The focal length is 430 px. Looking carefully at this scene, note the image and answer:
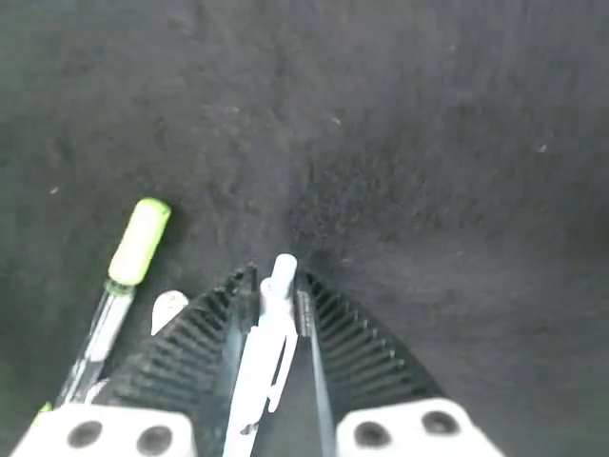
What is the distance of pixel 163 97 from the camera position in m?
0.117

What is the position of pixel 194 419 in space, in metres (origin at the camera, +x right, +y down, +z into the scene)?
(-0.019, 0.035, 0.078)

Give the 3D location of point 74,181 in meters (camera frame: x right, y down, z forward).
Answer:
(-0.067, -0.012, 0.130)

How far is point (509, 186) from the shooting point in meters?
0.121

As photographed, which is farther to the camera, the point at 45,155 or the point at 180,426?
the point at 45,155

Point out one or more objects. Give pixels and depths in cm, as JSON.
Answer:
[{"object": "green-capped marker", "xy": [139, 239], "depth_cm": 12.9}, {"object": "pale blue pen", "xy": [262, 353], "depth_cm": 13.3}]

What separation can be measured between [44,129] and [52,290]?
5.6 cm

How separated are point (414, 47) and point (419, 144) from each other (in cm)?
2.5

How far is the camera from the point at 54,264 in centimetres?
14.3

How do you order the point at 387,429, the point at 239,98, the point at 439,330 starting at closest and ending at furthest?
the point at 387,429, the point at 239,98, the point at 439,330

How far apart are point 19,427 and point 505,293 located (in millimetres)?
195

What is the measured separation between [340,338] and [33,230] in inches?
4.10

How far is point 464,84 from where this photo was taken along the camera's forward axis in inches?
4.35

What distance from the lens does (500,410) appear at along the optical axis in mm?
157

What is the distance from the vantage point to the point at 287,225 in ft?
0.432

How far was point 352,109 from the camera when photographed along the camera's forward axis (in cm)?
11.5

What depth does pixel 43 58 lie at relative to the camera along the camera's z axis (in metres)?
0.115

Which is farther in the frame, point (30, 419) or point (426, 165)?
point (30, 419)
